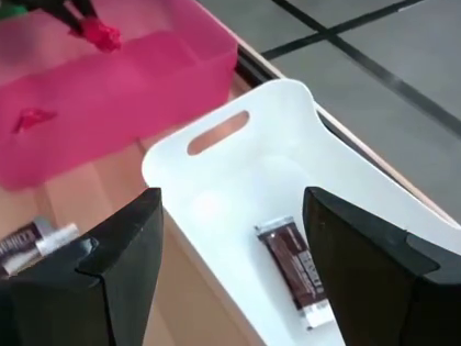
Would a sideways shift to the camera's left take the gripper toward or away from the dark bar? -> away from
If this image were displayed mirrored, would the part of the white basket @ column 343, row 176 show up on the right or left half? -> left
A hand reaching in from which edge of the photo is more likely to knock the white basket @ column 343, row 176, right or left? -> right
